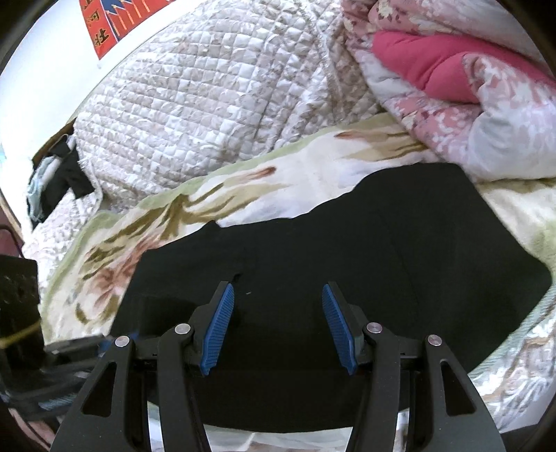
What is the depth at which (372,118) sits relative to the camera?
0.402m

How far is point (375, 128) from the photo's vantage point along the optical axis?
35.5 centimetres

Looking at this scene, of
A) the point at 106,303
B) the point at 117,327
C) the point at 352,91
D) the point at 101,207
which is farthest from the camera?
the point at 101,207

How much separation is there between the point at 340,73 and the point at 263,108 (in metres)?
0.196

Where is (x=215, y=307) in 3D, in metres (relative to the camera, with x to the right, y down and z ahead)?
(-0.028, 0.034, 0.091)

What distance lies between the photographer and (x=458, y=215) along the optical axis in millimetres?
118

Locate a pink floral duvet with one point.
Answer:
(469, 87)

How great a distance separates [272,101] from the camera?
0.419 metres

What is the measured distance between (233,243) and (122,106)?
597mm

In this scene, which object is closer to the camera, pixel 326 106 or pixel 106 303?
pixel 106 303

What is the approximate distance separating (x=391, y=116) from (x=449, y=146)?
0.721 feet

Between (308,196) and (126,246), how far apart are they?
403mm

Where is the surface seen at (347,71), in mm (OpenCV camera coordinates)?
(160, -368, 363)

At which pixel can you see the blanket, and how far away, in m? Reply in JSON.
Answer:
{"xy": [278, 195], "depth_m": 0.291}

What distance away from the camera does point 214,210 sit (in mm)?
339

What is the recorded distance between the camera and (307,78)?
39.0 cm

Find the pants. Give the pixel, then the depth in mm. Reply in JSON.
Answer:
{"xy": [382, 261], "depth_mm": 132}

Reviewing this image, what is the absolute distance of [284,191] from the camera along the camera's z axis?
293 mm

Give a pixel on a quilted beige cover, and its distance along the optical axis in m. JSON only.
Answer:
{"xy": [209, 104], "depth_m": 0.430}

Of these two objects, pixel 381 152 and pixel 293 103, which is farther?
pixel 293 103

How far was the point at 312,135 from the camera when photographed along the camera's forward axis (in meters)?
0.413
